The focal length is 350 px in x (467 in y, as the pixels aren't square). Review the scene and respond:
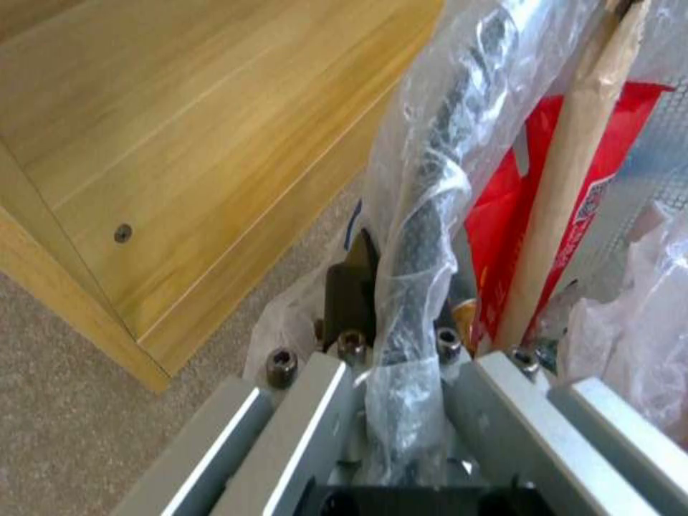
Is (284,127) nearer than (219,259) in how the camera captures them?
No

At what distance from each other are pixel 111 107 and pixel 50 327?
0.172 metres

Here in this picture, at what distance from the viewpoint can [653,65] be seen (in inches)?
5.21

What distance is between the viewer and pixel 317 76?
0.378m

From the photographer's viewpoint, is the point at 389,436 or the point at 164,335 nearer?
the point at 389,436

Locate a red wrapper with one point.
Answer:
(512,236)

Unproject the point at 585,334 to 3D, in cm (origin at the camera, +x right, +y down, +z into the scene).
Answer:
(10.0, 2.4, 14.3)

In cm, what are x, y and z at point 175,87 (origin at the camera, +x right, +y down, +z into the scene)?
(-16.6, -12.7, 34.6)

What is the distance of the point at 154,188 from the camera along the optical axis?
304 mm

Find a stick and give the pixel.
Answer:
(565, 178)

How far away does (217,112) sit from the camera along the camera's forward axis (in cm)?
34.2

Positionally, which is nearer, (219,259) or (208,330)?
(219,259)

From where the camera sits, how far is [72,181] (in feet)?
0.974

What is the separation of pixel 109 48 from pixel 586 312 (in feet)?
1.438

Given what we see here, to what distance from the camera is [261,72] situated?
36.8 cm

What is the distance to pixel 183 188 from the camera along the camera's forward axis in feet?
1.008

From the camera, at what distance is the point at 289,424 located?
0.073 metres

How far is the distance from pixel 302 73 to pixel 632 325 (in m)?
0.333

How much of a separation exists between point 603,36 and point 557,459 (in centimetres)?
11.3
